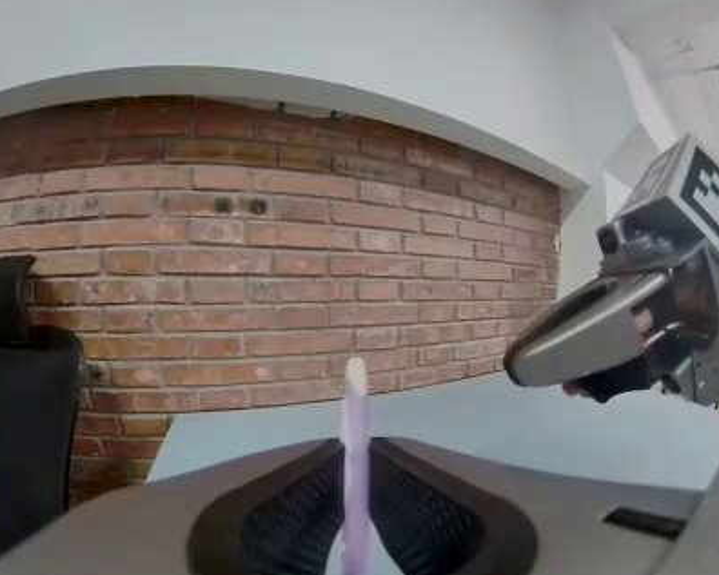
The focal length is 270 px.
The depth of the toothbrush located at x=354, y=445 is 9.8 cm.
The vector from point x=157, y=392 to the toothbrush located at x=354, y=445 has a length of 56.7 cm.
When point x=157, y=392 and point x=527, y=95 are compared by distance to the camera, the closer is point x=157, y=392.
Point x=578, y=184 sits 78.2 cm from the camera.
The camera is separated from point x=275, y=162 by 53.4 cm.
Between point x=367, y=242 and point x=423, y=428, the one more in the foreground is point x=423, y=428.
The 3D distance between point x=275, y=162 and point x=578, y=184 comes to 95.7 cm.
